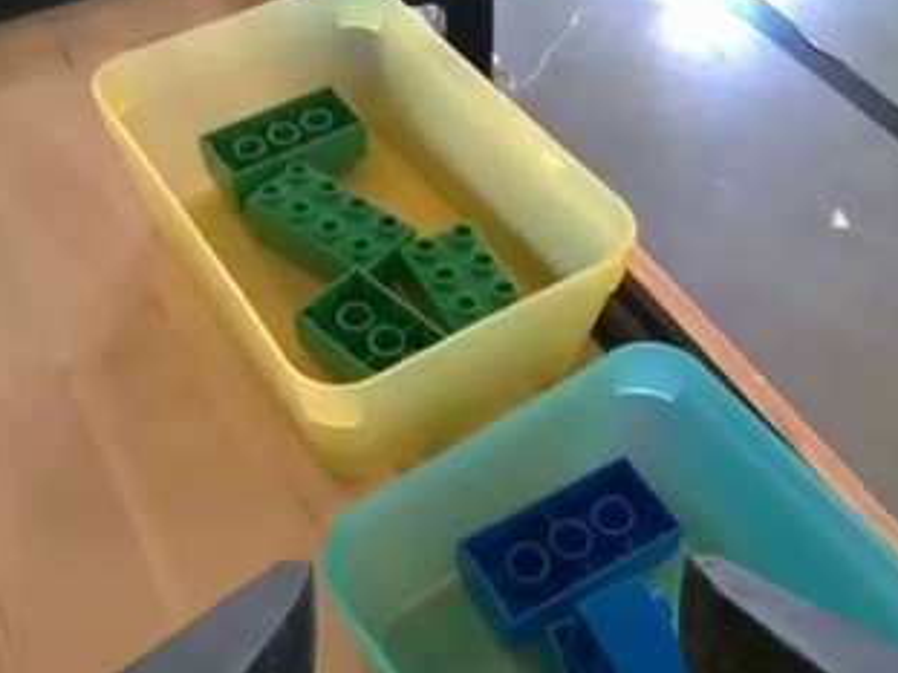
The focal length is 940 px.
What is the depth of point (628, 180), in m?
1.694
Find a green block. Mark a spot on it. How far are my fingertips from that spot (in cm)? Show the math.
Where the fingertips would meet: pixel (511, 595), depth ≈ 10.9 cm
Green block: pixel (365, 330), depth ≈ 34.0 cm
Forward = object depth − fingertip depth = 34.0 − 10.9 = 23.1 cm
Right of the fingertips ≈ -3.1 cm
Down from the fingertips ≈ -5.7 cm
Total distance = √(forward² + right² + down²) = √(23.1² + (-3.1)² + (-5.7)²) = 24.0 cm
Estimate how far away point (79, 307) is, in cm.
38.1
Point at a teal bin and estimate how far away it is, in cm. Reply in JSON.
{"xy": [648, 408], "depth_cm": 29.4}
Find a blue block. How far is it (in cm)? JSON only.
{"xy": [590, 535], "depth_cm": 29.7}
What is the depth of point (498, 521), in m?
0.295
